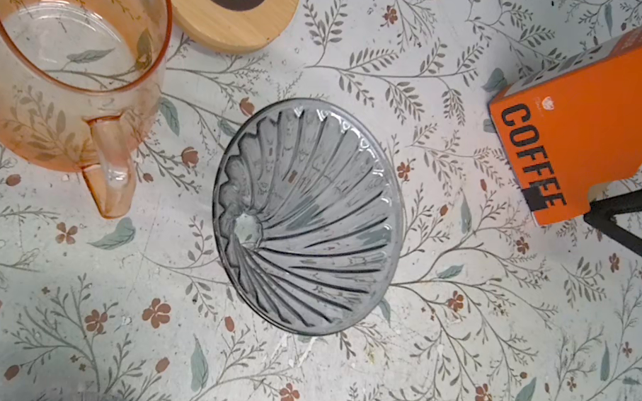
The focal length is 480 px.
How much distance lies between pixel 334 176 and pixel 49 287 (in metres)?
0.171

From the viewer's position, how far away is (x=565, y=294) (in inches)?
18.98

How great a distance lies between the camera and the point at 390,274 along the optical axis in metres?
0.263

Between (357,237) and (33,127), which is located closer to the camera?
(33,127)

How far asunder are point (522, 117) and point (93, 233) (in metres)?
0.345

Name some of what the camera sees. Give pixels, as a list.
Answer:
- orange glass jug [66,31]
- grey ribbed dripper [308,215]

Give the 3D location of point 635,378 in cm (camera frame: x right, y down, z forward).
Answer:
(29.4, 16.5, 52.3)

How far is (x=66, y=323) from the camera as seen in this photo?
0.238m

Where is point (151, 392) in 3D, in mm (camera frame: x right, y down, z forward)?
(-99, 106, 259)

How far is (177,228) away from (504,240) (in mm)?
289

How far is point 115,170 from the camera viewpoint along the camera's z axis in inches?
7.78

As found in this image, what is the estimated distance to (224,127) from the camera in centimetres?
31.2

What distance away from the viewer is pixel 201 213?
294 mm

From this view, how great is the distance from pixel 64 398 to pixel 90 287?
5.9 cm

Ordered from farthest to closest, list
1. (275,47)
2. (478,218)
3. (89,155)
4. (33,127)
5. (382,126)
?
1. (478,218)
2. (382,126)
3. (275,47)
4. (89,155)
5. (33,127)

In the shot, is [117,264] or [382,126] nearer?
[117,264]

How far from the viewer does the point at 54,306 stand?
0.235 m

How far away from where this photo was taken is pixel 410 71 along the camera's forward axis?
16.19 inches
